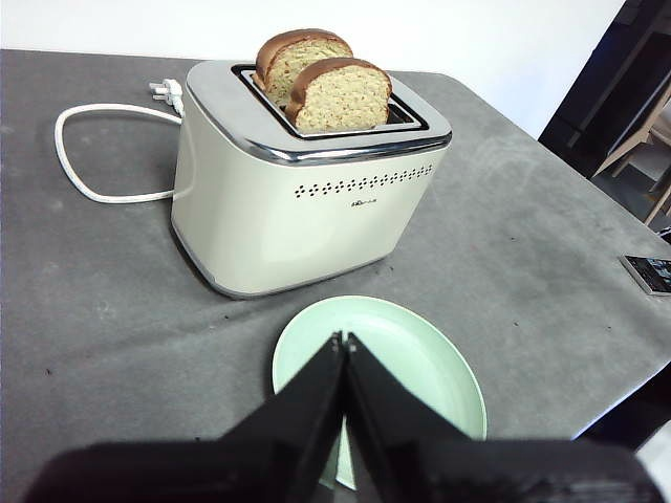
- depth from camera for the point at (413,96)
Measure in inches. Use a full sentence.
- From the viewpoint of this photo, the point at (413,96) is 20.2 in away.
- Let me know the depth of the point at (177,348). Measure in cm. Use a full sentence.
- Relative to the camera, the point at (177,348) sits at a depth of 41.0 cm.
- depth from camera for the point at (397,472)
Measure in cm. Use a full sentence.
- The camera sees the point at (397,472) at a depth of 6.7 cm.
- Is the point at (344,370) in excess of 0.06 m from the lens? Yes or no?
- Yes.
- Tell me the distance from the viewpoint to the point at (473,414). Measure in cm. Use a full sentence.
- The point at (473,414) lies at roughly 43.4 cm from the camera.
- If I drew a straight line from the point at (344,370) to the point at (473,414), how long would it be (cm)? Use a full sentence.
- The point at (473,414) lies at a distance from the point at (344,370) of about 36.5 cm.
